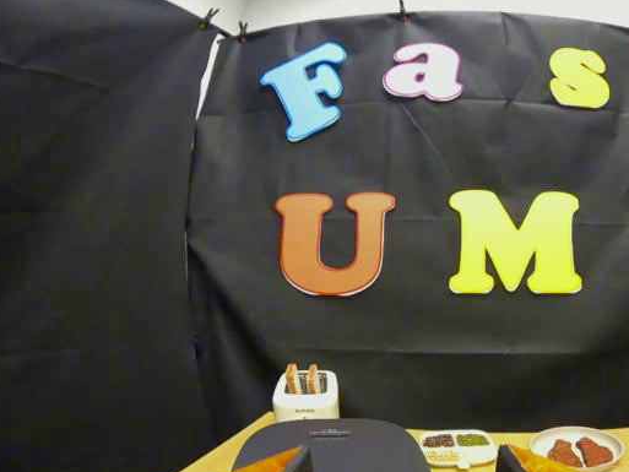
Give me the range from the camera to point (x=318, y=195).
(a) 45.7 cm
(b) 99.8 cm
b
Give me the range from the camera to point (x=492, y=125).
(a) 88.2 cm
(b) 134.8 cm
a
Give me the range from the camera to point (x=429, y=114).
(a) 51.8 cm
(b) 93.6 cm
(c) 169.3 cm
b
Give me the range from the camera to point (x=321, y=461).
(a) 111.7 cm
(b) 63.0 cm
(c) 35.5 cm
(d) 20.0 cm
c
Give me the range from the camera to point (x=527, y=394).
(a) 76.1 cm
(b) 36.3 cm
a
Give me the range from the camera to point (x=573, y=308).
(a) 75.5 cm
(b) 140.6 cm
a
